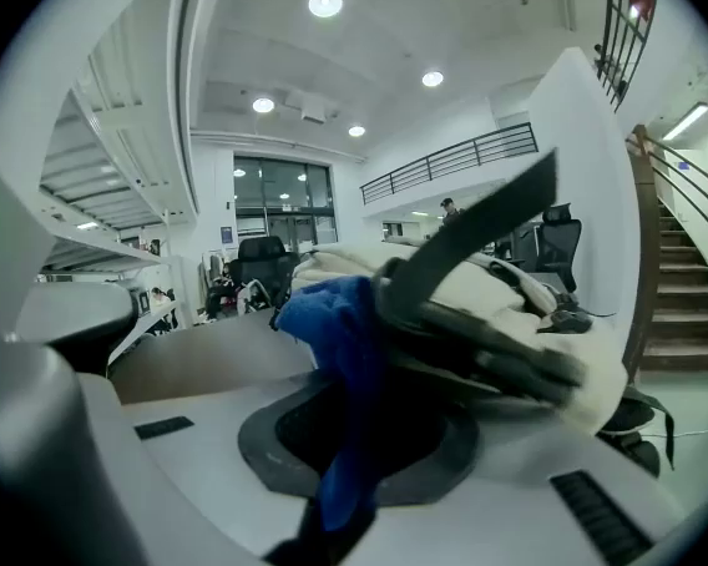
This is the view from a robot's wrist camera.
depth reading for the cloth near (x=342, y=326): 0.1 metres
the spot at (x=481, y=176) rearward offset from the spot at (x=244, y=264): 2.4 metres
farther one between the spot at (x=479, y=167) and the spot at (x=222, y=242): the spot at (x=222, y=242)
closest to lens, the spot at (x=241, y=151) or the spot at (x=484, y=140): the spot at (x=484, y=140)
Euclidean the spot at (x=241, y=151)–the cloth near (x=342, y=326): 6.6 metres
Distance (the spot at (x=222, y=242), the spot at (x=244, y=264)): 4.2 metres
the spot at (x=469, y=114) depth estimate: 3.4 metres
